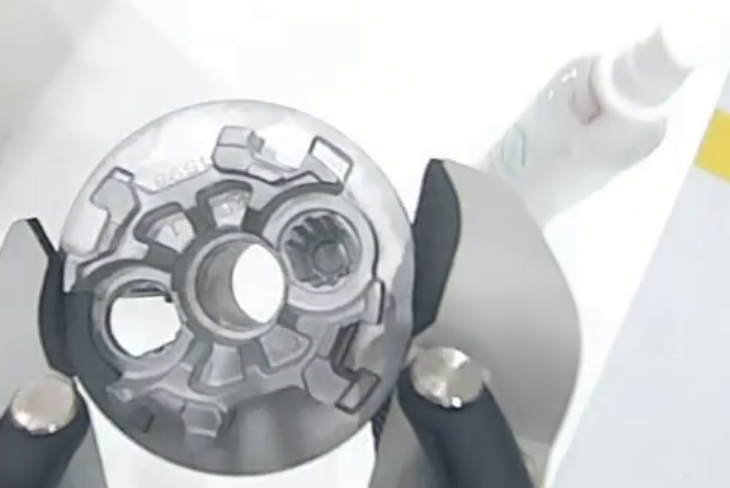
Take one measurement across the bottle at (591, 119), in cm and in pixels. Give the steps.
Real span ≈ 3.6 cm
Edges: (551, 79), (635, 163)
Span in pixels = √((635 − 551)² + (163 − 79)²) = 119 px
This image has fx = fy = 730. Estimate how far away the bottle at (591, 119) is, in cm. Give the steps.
Distance = focal length × real span / span in pixels = 730 × 3.6 / 119 = 22.1 cm
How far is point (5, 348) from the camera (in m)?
0.102
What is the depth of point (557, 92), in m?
0.230
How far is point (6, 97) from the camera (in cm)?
33.5
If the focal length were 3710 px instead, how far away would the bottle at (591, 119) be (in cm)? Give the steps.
Distance = focal length × real span / span in pixels = 3710 × 3.6 / 119 = 112.2 cm
